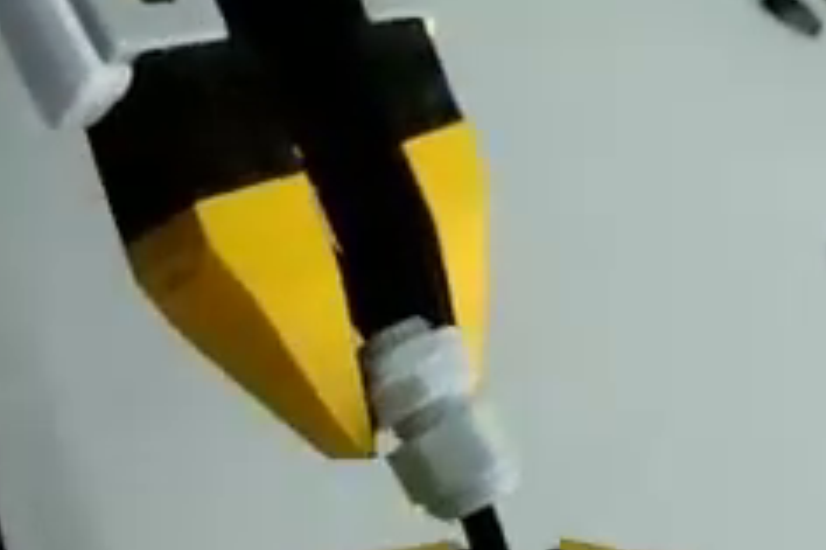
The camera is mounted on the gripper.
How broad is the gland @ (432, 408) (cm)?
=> 1.7 cm
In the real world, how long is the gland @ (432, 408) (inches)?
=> 1.3 in
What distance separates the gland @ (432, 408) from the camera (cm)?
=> 11.1 cm
